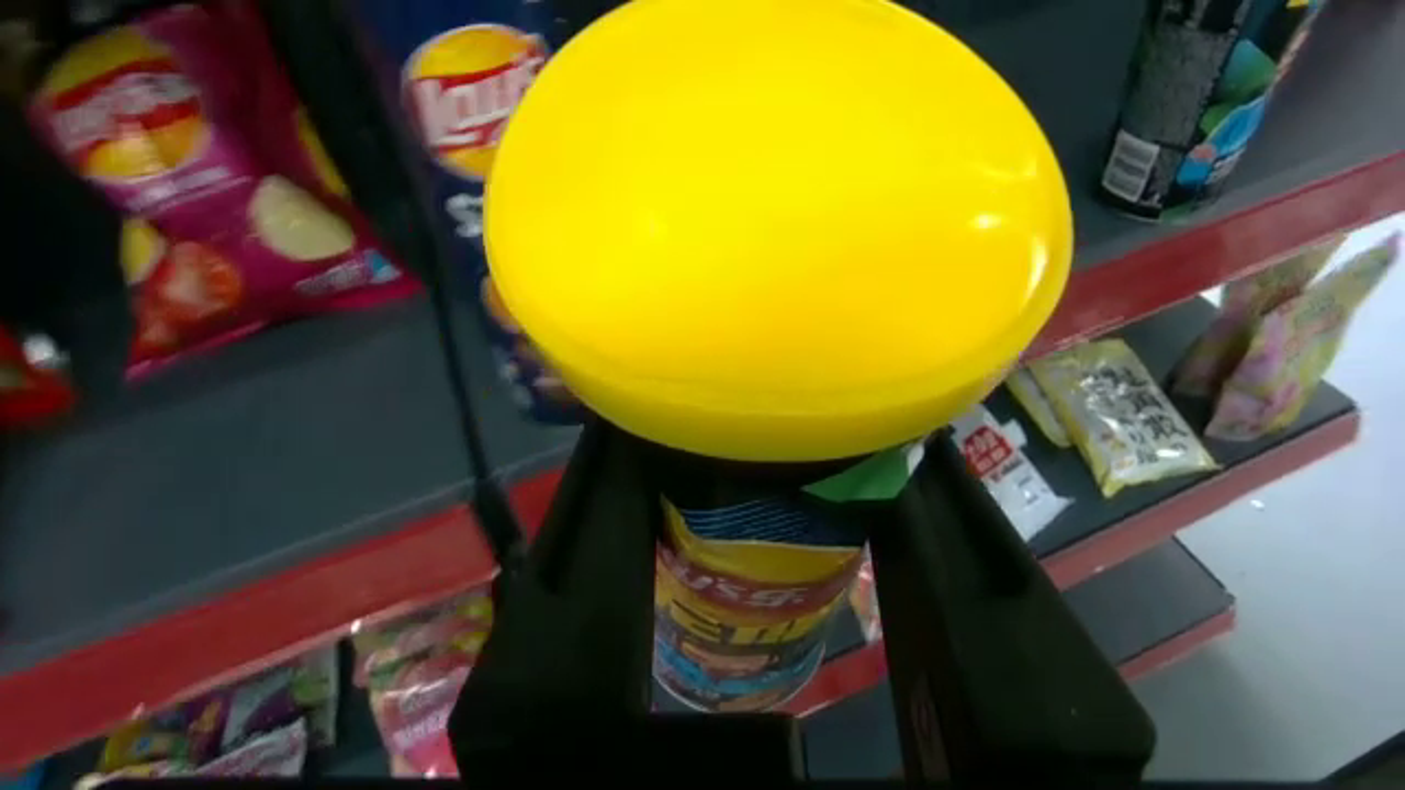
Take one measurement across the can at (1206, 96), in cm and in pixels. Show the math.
Physical size ≈ 7.2 cm
Endpoints: (1133, 59), (1258, 123)
Size in pixels = sqrt((1258 - 1133)^2 + (123 - 59)^2) = 140 px
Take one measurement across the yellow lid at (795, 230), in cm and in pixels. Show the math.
Physical size ≈ 5.7 cm
Endpoints: (486, 230), (1070, 230)
Size in pixels = 1070 - 486 = 584 px
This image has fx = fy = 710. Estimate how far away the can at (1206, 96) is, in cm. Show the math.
Depth = focal length * physical size / size in pixels = 710 * 7.2 / 140 = 36.5 cm
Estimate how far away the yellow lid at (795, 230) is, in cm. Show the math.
Depth = focal length * physical size / size in pixels = 710 * 5.7 / 584 = 6.9 cm
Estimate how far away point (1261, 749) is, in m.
1.118
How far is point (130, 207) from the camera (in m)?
0.359
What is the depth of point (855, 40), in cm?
7.5
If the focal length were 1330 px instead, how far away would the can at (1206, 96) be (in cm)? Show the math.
Depth = focal length * physical size / size in pixels = 1330 * 7.2 / 140 = 68.4 cm
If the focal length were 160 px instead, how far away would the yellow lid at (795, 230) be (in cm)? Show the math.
Depth = focal length * physical size / size in pixels = 160 * 5.7 / 584 = 1.6 cm
